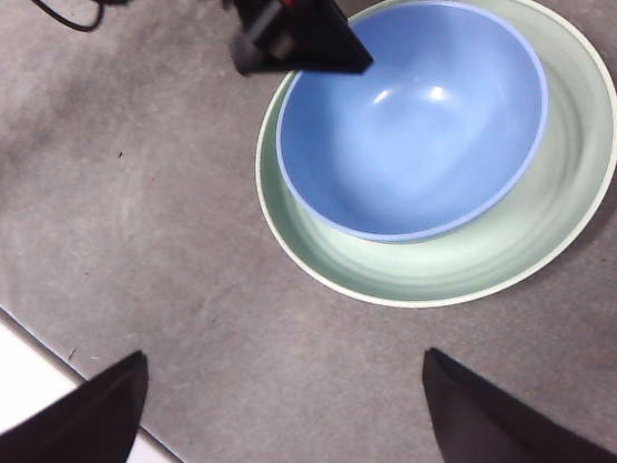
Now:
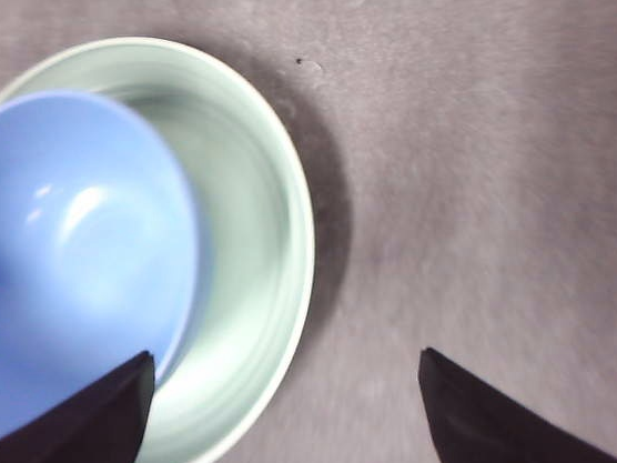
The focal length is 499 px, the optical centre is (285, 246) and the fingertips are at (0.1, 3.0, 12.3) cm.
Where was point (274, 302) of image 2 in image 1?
[533, 228]
